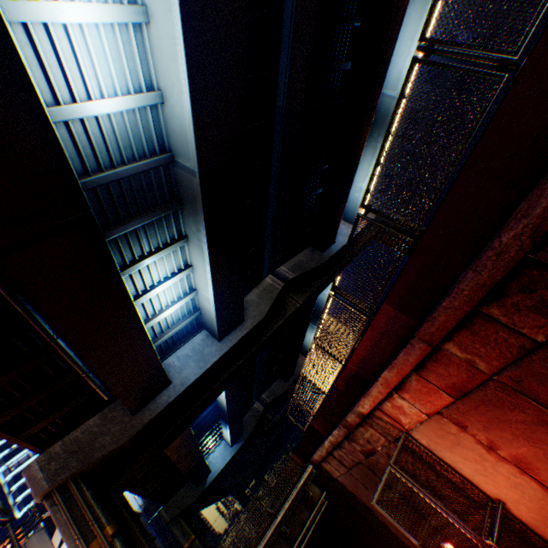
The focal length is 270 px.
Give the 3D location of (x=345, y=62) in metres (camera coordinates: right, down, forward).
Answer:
(3.75, -11.07, 14.38)

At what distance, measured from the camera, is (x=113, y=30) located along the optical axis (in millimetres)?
6648

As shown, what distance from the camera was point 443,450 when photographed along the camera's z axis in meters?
7.23

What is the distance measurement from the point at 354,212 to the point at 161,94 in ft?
65.7

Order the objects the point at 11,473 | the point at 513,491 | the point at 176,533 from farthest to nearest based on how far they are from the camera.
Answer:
1. the point at 11,473
2. the point at 176,533
3. the point at 513,491

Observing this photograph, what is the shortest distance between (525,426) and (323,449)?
901 centimetres

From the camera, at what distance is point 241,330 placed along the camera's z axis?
16.9m

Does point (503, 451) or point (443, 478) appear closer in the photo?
point (503, 451)

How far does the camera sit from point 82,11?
19.1 feet

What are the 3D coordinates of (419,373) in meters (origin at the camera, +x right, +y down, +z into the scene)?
(3.35, 2.31, 6.33)

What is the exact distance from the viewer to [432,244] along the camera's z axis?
4.80 m

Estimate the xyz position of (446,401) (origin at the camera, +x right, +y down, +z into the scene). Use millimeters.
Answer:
(3916, 2886, 6219)

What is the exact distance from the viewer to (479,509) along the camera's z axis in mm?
7539

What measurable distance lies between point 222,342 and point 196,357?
5.45 ft

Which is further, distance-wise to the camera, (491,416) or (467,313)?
(491,416)

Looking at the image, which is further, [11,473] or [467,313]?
[11,473]

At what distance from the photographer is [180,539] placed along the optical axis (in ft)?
95.8

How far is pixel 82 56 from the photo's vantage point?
6461 mm

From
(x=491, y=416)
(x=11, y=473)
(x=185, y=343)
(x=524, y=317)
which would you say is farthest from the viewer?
(x=11, y=473)

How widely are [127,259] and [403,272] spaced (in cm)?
933

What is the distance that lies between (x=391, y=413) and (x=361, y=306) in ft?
11.6

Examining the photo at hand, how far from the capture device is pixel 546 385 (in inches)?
181

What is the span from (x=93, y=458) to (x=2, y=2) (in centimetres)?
1494
